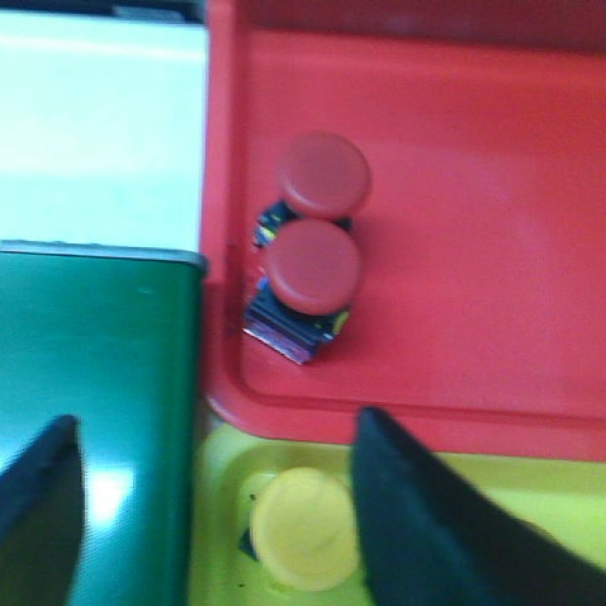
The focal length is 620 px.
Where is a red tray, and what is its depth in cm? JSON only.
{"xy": [486, 330], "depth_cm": 31.0}
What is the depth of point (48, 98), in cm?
34.5
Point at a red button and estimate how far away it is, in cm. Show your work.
Location: (313, 259)
Edge pixels: (312, 219), (312, 315)
Size in pixels = 315 - 219 = 96 px
True size ≈ 3.7 cm
Depth = focal length · true size / size in pixels = 620 · 3.7 / 96 = 23.9 cm
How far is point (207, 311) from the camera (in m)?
0.271
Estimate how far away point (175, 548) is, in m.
0.210
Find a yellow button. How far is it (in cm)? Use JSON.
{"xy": [302, 519], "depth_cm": 20.7}
